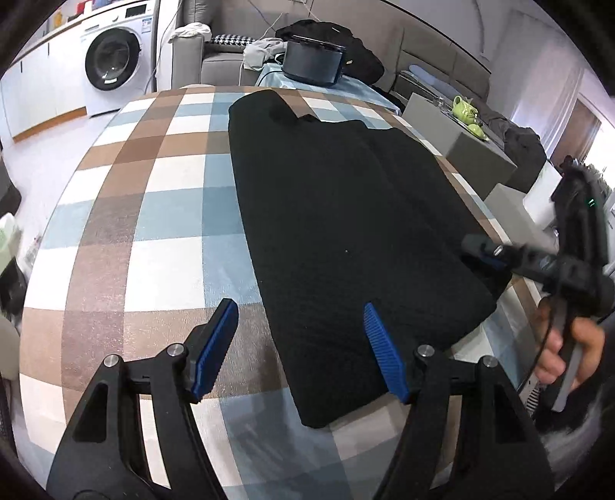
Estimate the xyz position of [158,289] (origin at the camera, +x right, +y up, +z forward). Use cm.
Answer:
(-11.7, -3.7, 17.1)

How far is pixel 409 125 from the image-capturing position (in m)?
0.551

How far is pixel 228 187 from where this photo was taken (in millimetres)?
259

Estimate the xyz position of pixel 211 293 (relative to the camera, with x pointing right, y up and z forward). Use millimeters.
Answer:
(-72, -39, 181)

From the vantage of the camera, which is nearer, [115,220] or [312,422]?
[312,422]

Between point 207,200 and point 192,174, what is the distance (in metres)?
0.053

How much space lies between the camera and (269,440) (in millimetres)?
121

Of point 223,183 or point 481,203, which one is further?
point 481,203

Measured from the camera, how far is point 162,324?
0.508 feet

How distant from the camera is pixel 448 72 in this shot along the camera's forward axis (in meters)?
2.304

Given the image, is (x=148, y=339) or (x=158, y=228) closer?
(x=148, y=339)

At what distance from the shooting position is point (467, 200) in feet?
1.196

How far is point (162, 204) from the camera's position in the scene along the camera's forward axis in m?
0.224

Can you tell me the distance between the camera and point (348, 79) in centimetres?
131.2

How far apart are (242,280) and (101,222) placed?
6.88 inches

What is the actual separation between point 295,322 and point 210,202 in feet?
0.546

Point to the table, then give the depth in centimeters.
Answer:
(115, 200), 21.2 centimeters

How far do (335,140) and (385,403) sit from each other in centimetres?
32.2
